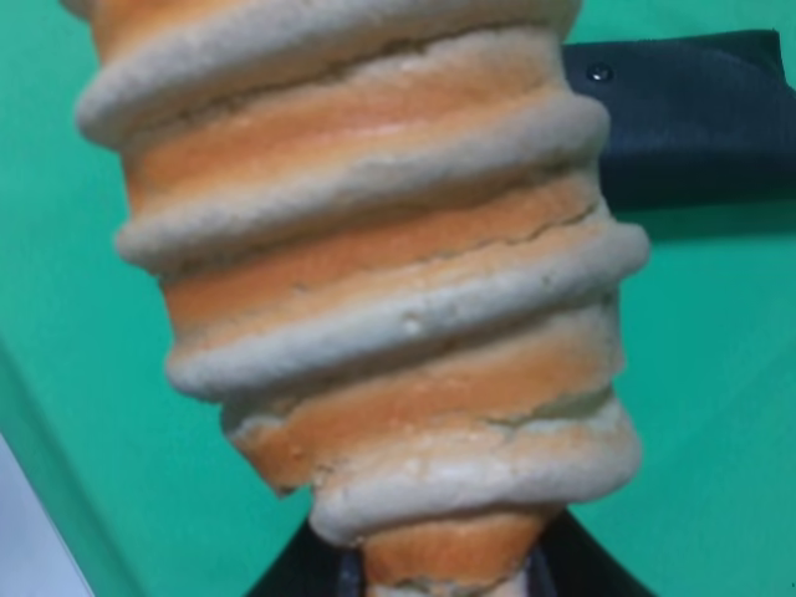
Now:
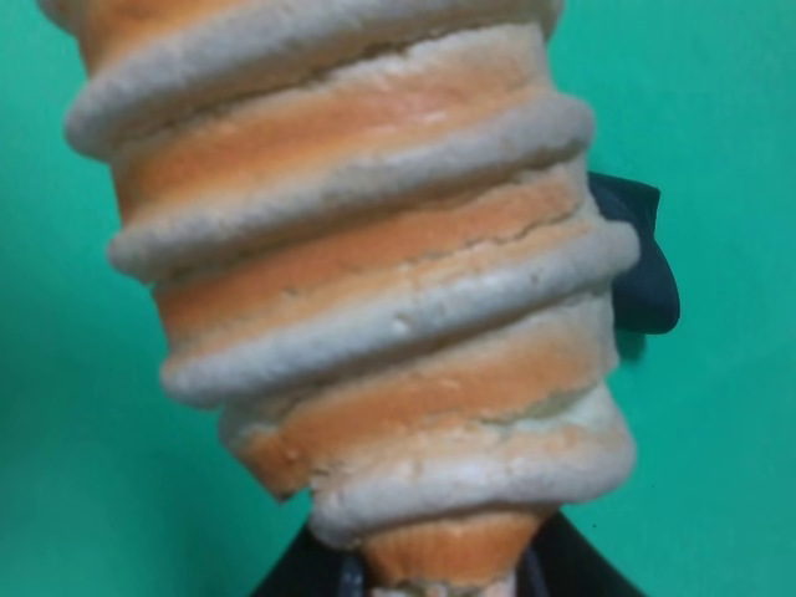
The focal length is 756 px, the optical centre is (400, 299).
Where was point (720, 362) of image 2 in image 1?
out of view
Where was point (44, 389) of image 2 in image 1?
[202, 440]
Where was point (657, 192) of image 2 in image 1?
[775, 34]
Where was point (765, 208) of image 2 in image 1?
out of view
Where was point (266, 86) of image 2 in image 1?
moved
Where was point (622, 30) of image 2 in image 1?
out of view
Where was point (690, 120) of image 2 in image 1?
out of view
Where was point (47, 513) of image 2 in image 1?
[241, 556]
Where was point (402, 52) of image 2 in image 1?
moved
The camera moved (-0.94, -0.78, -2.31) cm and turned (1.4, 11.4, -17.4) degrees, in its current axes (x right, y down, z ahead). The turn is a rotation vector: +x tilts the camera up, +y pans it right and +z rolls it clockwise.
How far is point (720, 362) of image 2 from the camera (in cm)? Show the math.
In image 1: out of view, so can't triangulate
Depth ≈ 37.8 cm
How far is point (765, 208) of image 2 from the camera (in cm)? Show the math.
In image 1: out of view, so can't triangulate
Depth ≈ 38.8 cm
